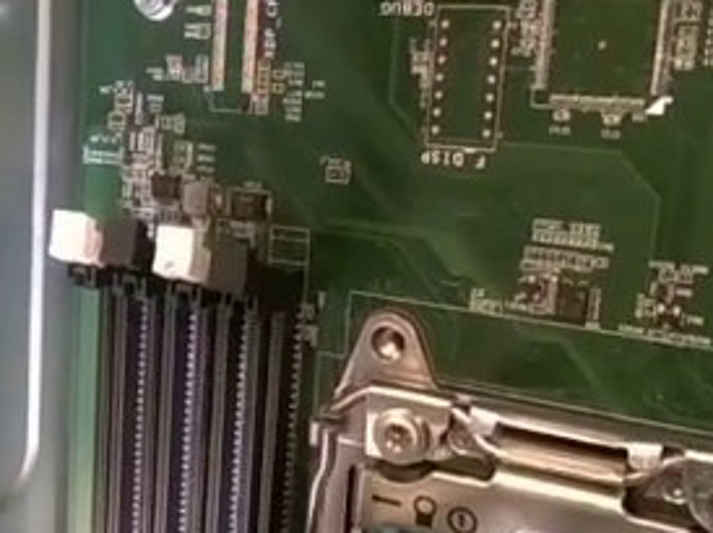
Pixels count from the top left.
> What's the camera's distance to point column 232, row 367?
~7 in
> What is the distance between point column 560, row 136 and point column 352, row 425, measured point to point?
~2 in
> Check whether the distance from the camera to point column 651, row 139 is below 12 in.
yep
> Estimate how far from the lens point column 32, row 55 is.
~7 in
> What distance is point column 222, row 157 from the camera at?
~7 in
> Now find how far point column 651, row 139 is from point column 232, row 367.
~3 in
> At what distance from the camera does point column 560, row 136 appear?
~6 in
